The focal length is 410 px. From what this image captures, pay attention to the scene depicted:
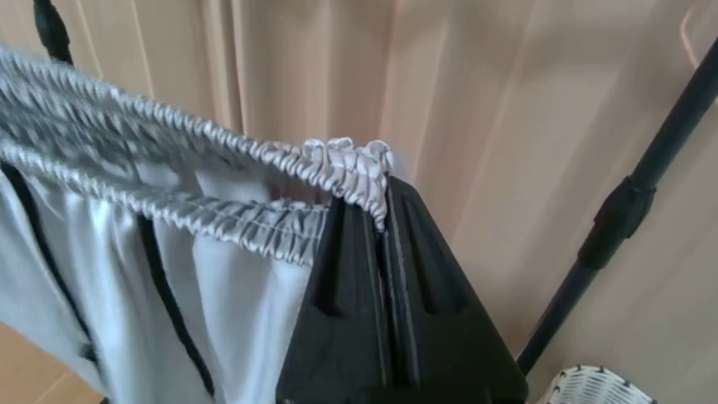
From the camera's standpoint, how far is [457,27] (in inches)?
23.30

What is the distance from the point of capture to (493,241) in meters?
0.82

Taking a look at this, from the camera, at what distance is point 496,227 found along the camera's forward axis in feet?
2.63

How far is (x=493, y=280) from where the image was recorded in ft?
2.94

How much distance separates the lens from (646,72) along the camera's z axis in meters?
0.56

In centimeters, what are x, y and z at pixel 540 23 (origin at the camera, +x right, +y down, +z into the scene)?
(24.2, -24.0, 55.5)

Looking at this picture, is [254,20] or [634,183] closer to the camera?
[634,183]

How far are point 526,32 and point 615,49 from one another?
117 millimetres

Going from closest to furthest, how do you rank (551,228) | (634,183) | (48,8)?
1. (634,183)
2. (48,8)
3. (551,228)

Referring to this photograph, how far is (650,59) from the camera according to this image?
0.55m

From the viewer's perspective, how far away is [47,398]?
88.2 centimetres

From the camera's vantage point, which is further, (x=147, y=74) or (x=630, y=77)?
(x=147, y=74)

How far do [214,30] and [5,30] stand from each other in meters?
0.51

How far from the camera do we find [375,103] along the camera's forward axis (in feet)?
2.27

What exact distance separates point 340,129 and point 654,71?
0.47 metres

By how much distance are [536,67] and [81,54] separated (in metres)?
0.85

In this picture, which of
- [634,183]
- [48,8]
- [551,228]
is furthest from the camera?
[551,228]

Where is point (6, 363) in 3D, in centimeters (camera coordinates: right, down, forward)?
(-83.4, 38.1, 91.4)

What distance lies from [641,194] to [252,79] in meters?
0.61

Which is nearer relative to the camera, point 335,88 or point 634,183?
point 634,183

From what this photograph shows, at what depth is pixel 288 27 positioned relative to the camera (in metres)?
0.67

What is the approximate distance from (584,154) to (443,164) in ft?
0.73

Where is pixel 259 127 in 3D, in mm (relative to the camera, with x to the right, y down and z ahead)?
(-196, -144, 789)
